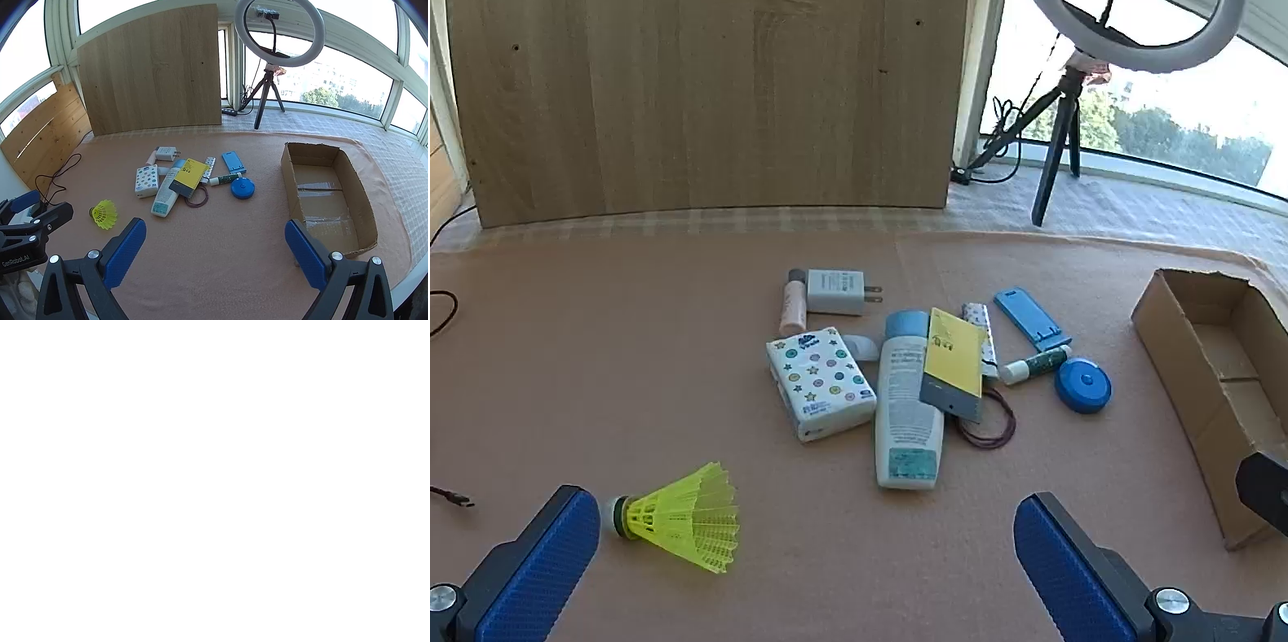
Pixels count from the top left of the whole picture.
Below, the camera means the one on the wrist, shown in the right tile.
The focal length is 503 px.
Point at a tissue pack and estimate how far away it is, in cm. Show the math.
Location: (822, 383)
Opposite edges: (781, 397), (859, 367)
Size in the image = √((859 − 781)² + (397 − 367)²) = 84 px
Real size ≈ 5.7 cm
Distance from the camera = focal length × real size / size in the image = 503 × 5.7 / 84 = 34.1 cm
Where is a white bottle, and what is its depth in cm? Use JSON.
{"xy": [907, 416], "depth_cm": 32.0}
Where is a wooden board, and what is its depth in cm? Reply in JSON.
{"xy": [708, 33], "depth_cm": 41.0}
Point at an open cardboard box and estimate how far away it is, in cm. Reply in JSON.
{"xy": [1190, 424], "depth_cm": 32.6}
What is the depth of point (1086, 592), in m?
0.072
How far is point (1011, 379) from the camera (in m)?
0.364
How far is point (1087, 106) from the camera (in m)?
0.609
